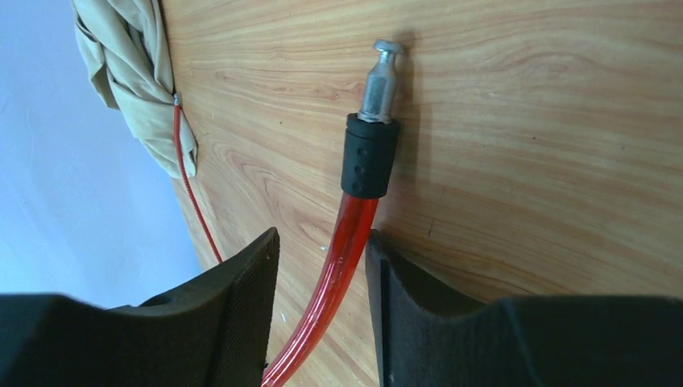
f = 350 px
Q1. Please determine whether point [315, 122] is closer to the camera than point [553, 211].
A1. no

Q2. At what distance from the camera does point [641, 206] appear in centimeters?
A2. 6.9 cm

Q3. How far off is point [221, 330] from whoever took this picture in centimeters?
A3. 7.2 cm

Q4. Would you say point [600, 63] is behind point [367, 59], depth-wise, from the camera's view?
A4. no

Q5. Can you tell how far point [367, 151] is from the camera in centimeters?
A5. 11.3 cm

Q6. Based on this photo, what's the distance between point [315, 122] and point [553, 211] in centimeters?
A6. 10.5 cm

